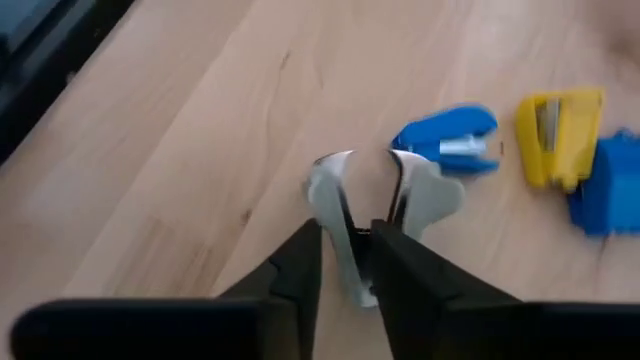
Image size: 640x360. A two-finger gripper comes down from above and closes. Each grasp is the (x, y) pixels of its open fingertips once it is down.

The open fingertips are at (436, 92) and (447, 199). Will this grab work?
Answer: Yes

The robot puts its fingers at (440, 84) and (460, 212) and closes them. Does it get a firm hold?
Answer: Yes

